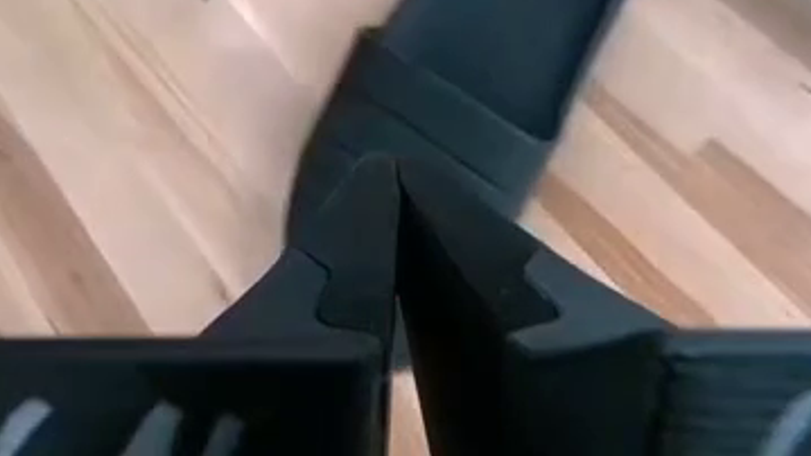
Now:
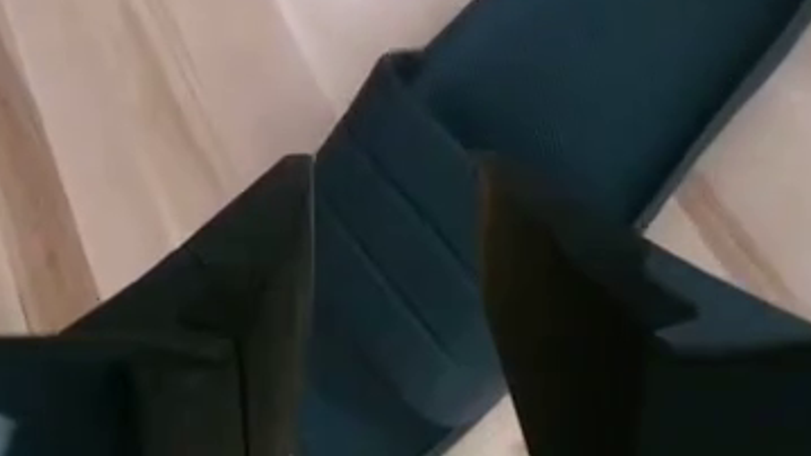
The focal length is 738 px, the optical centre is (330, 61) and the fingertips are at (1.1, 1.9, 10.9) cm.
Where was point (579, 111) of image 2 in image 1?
[506, 43]
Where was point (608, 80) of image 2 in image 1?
[522, 18]
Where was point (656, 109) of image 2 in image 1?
[558, 32]
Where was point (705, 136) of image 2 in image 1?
[589, 51]
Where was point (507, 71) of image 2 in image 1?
[450, 23]
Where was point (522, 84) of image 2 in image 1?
[463, 31]
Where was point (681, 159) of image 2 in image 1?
[575, 71]
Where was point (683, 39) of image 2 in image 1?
out of view
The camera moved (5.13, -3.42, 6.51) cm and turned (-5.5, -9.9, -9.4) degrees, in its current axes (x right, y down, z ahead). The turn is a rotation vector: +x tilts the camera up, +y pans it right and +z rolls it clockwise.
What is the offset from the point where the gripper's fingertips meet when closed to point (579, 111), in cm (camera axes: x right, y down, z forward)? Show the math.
Match in image 1: (506, 43)
Lens distortion: small
Corrected for the turn = (506, 43) rotated by (5.5, 9.9, 9.4) degrees = (656, 11)
Parallax in y = 11 - 111 = -100 px
Pixels from centre = 11 - 61 = -50 px
Depth = (focal length * move down - pixels from centre * move ahead) / parallax = (738 * (-3.42) - (-50) * 6.51) / (-100) = (-2523.96 - (-325.5)) / (-100) = -2198.46 / (-100) = 22.0 cm
Right of the camera = (x - centre x) * depth / focal length = (579 - 330) * 22.0 / 738 = 7.4 cm
Down from the camera = (y - centre y) * depth / focal length = (111 - 61) * 22.0 / 738 = 1.5 cm
From the fingertips = (right, down, depth) - fingertips = (7.4, 1.5, 22.0) - (1.1, 1.9, 10.9) = (6.3, -0.4, 11.1) cm
Is that point where the fingertips would close? no
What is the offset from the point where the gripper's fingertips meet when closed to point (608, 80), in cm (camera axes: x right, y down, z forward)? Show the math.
Match in image 1: (522, 18)
Lens distortion: small
Corrected for the turn = (522, 18) rotated by (5.5, 9.9, 9.4) degrees = (679, -13)
Parallax in y = -13 - 80 = -93 px
Pixels from centre = -13 - 61 = -74 px
Depth = (focal length * move down - pixels from centre * move ahead) / parallax = (738 * (-3.42) - (-74) * 6.51) / (-93) = (-2523.96 - (-481.74)) / (-93) = -2042.22 / (-93) = 22.0 cm
Right of the camera = (x - centre x) * depth / focal length = (608 - 330) * 22.0 / 738 = 8.3 cm
Down from the camera = (y - centre y) * depth / focal length = (80 - 61) * 22.0 / 738 = 0.6 cm
From the fingertips = (right, down, depth) - fingertips = (8.3, 0.6, 22.0) - (1.1, 1.9, 10.9) = (7.2, -1.3, 11.1) cm
Is that point where the fingertips would close? no
